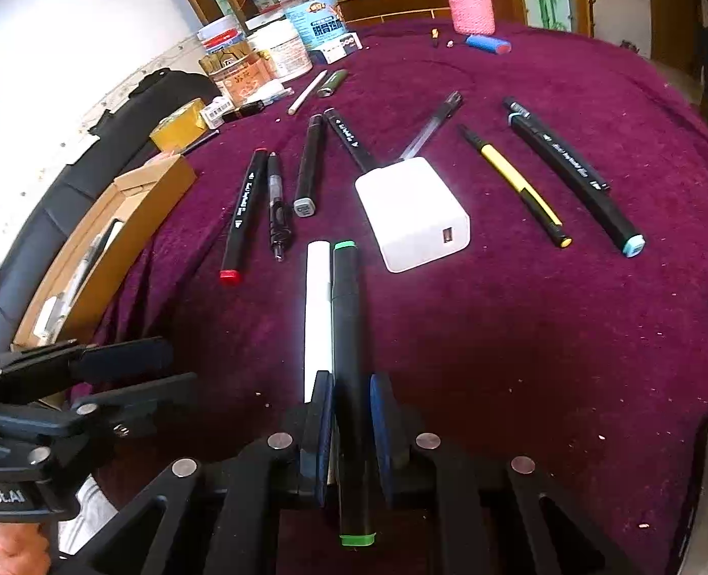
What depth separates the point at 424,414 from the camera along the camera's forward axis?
12.0 cm

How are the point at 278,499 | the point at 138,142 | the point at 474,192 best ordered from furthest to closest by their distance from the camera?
the point at 138,142, the point at 474,192, the point at 278,499

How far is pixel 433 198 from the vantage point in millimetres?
149

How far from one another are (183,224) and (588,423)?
0.338 metres

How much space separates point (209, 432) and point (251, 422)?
29 millimetres

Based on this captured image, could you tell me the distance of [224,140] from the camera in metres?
0.362

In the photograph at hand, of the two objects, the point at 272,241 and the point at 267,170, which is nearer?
the point at 272,241

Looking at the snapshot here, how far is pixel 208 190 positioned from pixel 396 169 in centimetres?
21.4

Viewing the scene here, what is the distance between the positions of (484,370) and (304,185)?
0.545 ft

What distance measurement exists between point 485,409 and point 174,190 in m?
0.346

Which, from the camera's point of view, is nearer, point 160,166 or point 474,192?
point 474,192

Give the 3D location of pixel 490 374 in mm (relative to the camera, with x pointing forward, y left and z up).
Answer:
(121, -59, -37)

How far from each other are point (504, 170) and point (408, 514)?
7.75 inches

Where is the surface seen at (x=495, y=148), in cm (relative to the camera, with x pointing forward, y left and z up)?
(19.9, -10.6, 10.4)

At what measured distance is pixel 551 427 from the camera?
99mm

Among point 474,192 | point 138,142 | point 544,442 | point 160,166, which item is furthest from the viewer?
point 138,142

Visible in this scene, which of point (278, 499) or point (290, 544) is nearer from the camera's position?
point (278, 499)

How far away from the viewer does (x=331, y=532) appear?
100mm

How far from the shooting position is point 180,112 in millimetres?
435

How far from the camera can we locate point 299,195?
20.6 centimetres

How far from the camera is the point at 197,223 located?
0.258m

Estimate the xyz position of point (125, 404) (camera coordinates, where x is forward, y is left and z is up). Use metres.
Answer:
(0.077, 0.075, -0.038)

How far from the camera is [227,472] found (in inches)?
2.55
